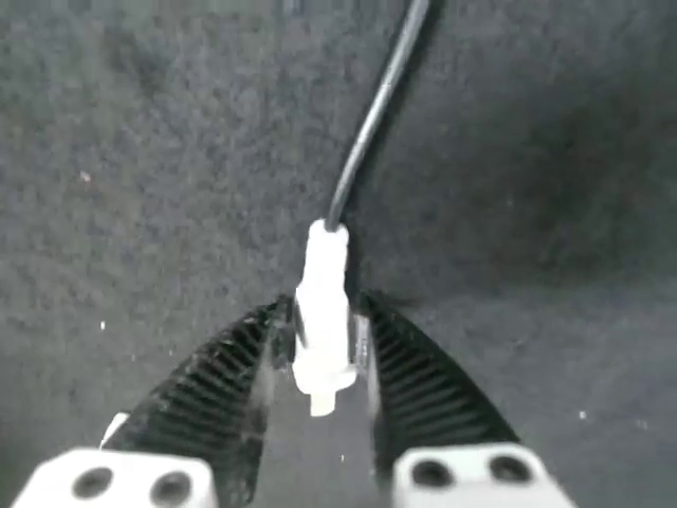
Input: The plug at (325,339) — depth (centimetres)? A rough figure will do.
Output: Maybe 12 centimetres.
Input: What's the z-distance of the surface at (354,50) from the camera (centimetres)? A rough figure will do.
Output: Maybe 8 centimetres.
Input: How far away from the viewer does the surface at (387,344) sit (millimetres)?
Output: I'd say 109 millimetres.
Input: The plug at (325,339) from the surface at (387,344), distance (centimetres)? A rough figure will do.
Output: They're about 2 centimetres apart.
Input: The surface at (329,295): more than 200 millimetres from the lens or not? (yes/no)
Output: No
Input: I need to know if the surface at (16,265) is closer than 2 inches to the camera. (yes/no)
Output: No
